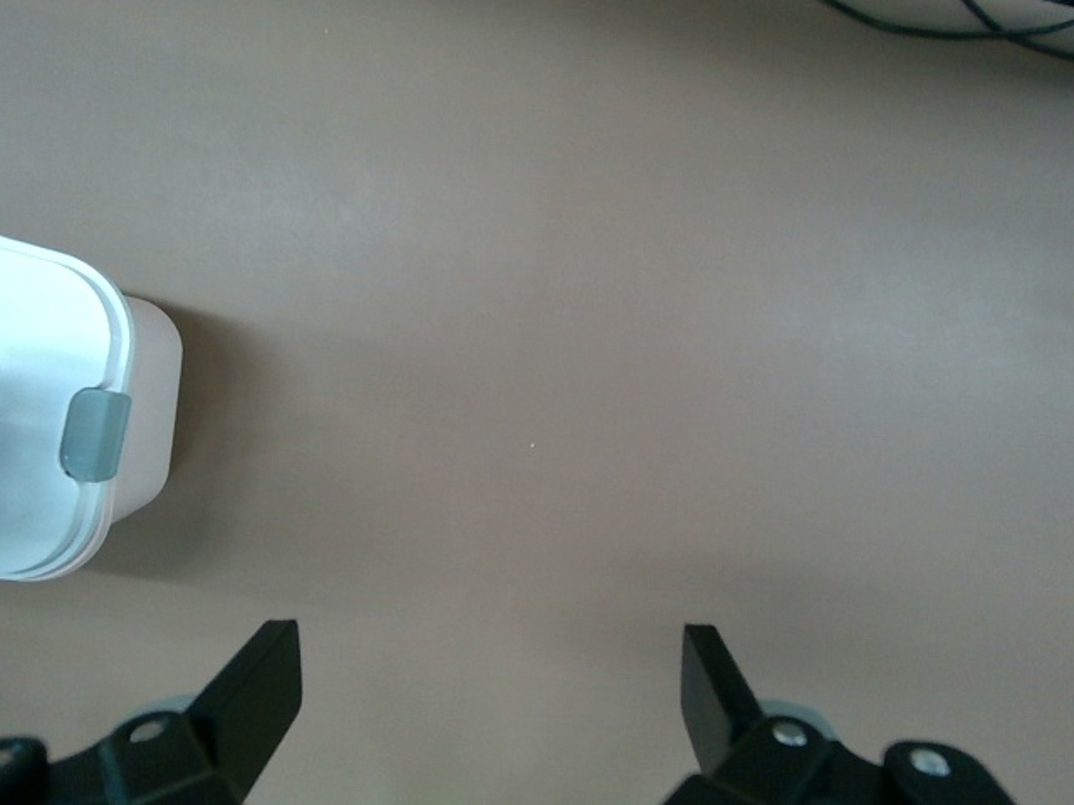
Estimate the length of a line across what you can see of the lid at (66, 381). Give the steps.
Real size ≈ 22.4 cm
Edges: (66, 255), (66, 567)
Size in pixels = 567 - 255 = 312 px
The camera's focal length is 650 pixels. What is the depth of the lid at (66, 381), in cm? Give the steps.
Distance = focal length · real size / size in pixels = 650 · 22.4 / 312 = 46.7 cm
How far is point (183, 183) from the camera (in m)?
0.59
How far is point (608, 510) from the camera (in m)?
0.63
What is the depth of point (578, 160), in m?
0.60
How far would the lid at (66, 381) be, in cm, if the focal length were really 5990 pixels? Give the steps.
Distance = focal length · real size / size in pixels = 5990 · 22.4 / 312 = 430.1 cm
